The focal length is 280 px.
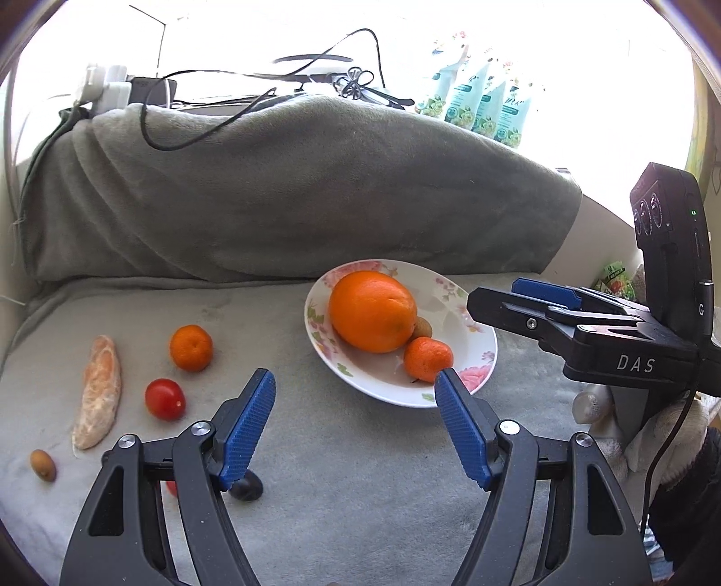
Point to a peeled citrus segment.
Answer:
(98, 392)

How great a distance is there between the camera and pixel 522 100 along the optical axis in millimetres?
367

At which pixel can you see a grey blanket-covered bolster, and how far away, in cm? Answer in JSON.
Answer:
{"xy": [293, 194], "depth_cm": 22.7}

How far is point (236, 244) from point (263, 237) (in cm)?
3.1

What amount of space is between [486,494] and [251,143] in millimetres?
320

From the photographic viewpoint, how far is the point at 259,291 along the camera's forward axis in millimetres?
280

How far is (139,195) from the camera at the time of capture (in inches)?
7.30

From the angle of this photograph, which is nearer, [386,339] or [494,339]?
[386,339]

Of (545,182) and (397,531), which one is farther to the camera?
(545,182)

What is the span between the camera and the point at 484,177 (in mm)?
281

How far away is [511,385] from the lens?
0.23m

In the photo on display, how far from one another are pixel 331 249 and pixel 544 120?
22.12 inches

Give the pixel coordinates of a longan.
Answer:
(43,465)

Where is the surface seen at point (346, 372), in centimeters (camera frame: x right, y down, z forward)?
(-0.6, 5.1, 19.0)

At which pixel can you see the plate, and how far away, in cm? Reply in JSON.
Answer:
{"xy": [451, 311], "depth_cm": 28.0}

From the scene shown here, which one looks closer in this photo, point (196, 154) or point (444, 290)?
point (196, 154)

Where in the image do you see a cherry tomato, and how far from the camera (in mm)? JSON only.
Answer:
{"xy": [165, 399], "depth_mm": 148}

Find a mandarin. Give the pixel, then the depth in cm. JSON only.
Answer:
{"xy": [190, 348], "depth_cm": 18.1}

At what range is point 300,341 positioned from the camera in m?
0.24

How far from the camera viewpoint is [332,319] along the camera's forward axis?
22.7 centimetres

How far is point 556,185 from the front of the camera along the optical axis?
0.31 metres

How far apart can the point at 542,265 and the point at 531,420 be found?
1.108 feet

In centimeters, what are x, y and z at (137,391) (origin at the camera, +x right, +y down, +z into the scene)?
(-17.5, 7.4, 16.3)
